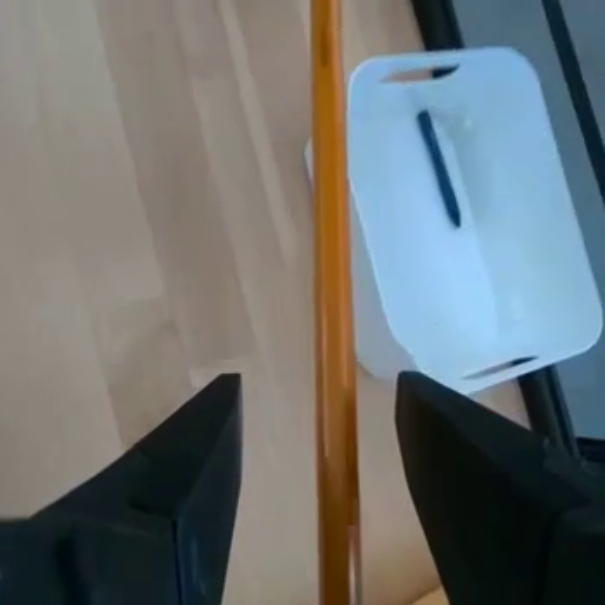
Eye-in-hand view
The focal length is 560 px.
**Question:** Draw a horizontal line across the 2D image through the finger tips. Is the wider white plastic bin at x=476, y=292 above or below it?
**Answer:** Above

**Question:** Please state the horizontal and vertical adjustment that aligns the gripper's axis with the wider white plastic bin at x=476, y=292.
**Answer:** Right 146 millimeters, then down 79 millimeters

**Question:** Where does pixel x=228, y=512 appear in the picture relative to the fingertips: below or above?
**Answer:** Below

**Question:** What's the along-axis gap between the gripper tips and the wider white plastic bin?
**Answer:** 298 millimeters

